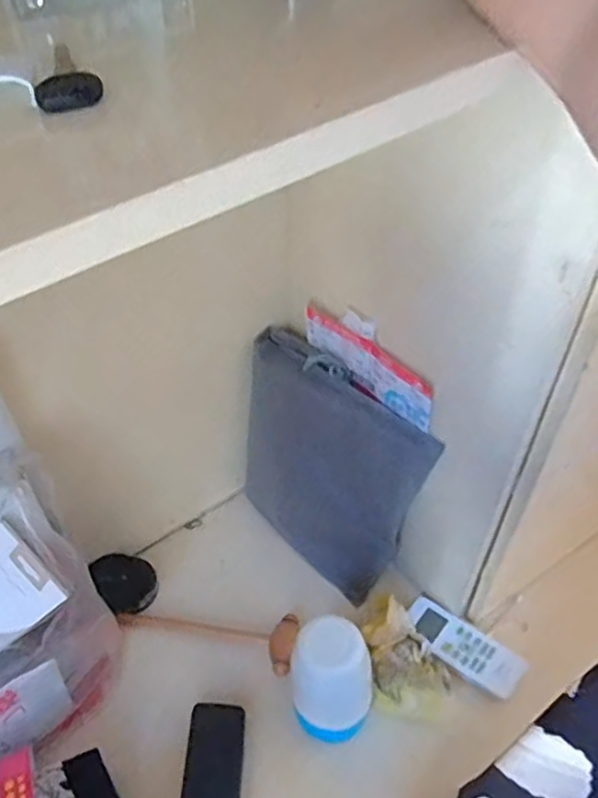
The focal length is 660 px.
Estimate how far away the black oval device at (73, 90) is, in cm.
26.7
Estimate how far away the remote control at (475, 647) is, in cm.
73.0
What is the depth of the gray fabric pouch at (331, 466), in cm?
77.0
